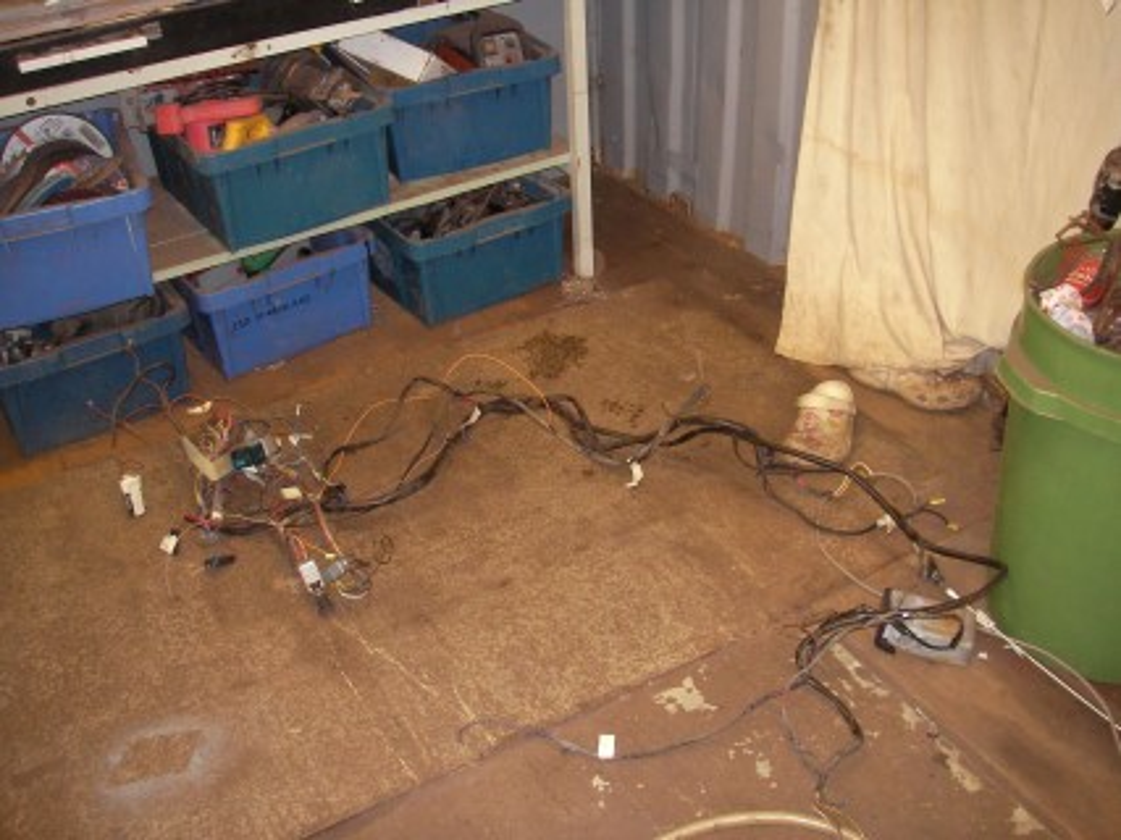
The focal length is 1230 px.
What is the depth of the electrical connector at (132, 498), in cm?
245.0
